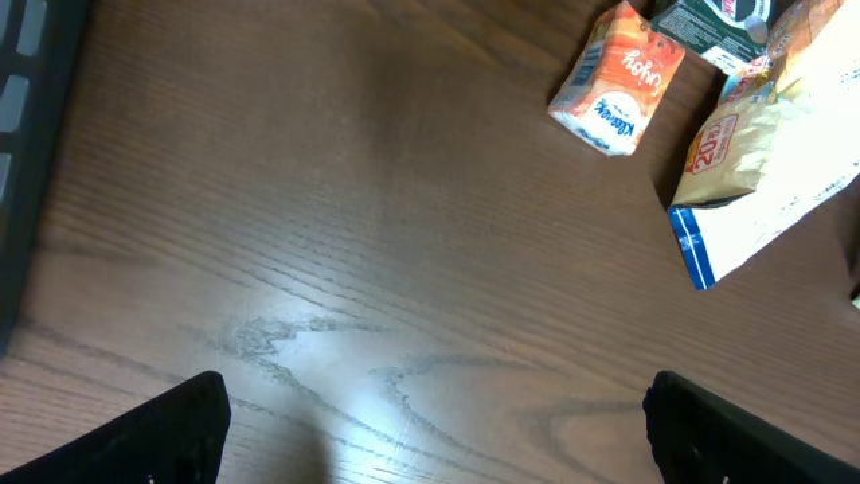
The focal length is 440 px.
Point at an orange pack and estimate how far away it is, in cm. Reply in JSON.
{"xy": [605, 102], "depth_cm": 24.6}
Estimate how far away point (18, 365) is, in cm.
25.4
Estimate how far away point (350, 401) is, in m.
0.287
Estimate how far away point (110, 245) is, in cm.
25.2
